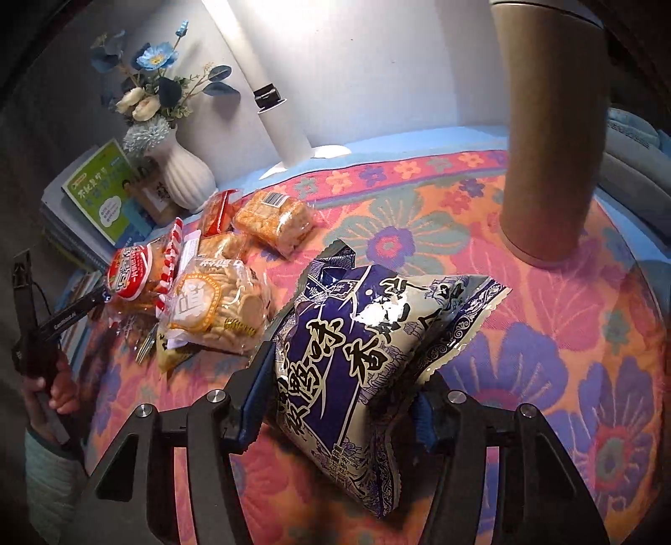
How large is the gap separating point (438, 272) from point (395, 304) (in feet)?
0.344

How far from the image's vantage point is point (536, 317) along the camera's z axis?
0.122 m

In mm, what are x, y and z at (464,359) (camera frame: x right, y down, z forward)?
(74, 45, 128)

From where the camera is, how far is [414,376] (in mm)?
81

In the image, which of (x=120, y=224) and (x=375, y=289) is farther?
(x=120, y=224)

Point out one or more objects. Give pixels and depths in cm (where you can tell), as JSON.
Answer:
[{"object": "blue-and-white snack bag", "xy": [357, 335], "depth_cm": 8.2}, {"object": "round-cookie bag", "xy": [214, 310], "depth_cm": 16.2}, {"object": "rice-cracker pack", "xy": [273, 221], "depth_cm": 22.6}, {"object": "tall tan cylinder", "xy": [550, 134]}]

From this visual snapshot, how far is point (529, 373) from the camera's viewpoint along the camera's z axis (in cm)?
10.5

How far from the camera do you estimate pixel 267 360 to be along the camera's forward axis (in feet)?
0.326

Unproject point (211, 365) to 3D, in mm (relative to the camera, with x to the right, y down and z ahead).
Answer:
(-101, 71, 190)

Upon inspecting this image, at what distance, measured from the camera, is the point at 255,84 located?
260 millimetres

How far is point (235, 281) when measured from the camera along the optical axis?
0.179m

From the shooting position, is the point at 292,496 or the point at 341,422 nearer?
the point at 341,422

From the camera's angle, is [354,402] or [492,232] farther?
[492,232]

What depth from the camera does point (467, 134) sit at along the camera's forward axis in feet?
0.977

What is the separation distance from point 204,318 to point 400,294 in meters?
0.137

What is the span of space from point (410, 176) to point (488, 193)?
8.3 cm

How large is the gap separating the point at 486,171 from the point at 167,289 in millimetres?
332

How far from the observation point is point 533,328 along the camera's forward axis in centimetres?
11.9
